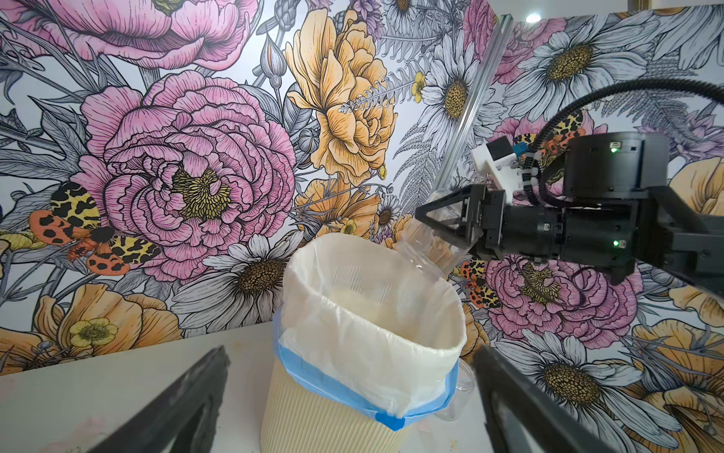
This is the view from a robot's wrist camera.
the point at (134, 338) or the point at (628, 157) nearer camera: The point at (628, 157).
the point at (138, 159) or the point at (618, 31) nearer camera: The point at (138, 159).
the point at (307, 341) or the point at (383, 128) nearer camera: The point at (307, 341).
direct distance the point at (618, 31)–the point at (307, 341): 929 millimetres.
